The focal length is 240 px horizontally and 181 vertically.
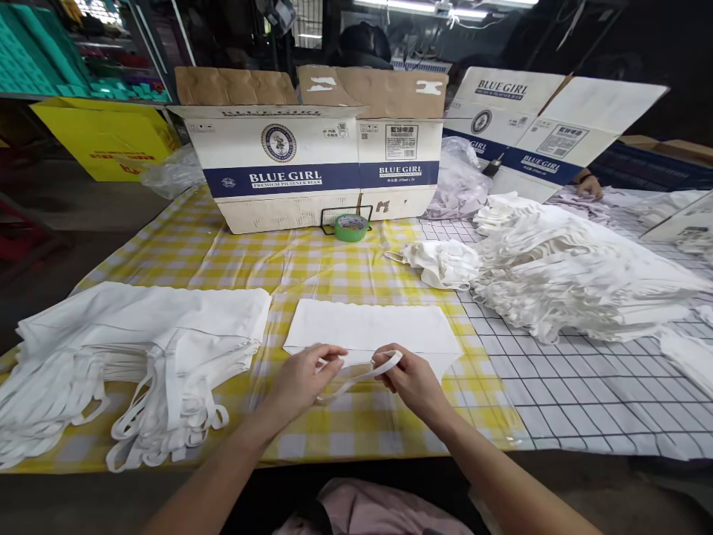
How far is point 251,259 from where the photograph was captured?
56.8 cm

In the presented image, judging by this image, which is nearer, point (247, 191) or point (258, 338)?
point (258, 338)

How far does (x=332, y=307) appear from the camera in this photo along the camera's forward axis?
1.600ft

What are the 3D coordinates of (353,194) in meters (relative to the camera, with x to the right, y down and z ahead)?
(-0.011, -0.265, 0.631)

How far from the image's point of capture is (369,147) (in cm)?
57.6

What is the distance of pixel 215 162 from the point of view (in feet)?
1.601

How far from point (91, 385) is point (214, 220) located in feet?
1.818

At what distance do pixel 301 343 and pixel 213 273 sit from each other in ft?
0.981

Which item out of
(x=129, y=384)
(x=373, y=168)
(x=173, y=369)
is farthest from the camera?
(x=373, y=168)

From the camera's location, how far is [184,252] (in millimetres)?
561

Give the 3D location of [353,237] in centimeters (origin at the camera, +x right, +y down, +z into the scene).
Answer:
(-1.1, -11.3, 66.0)

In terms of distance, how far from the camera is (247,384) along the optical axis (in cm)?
35.9

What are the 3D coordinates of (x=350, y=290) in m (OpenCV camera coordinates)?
(-0.016, 0.068, 0.532)

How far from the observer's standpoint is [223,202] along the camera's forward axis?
54.3 cm

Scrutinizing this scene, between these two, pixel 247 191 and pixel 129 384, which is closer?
pixel 129 384

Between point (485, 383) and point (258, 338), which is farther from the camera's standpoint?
point (485, 383)

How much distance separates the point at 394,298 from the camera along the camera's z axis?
0.531 meters

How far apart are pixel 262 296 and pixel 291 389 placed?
230 millimetres

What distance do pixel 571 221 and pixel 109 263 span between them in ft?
3.152

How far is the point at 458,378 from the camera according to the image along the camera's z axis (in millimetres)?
417

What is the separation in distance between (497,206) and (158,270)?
1.009 m

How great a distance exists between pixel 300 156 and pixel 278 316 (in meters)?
0.485

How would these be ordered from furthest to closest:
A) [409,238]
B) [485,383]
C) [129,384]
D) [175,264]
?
[409,238], [175,264], [485,383], [129,384]
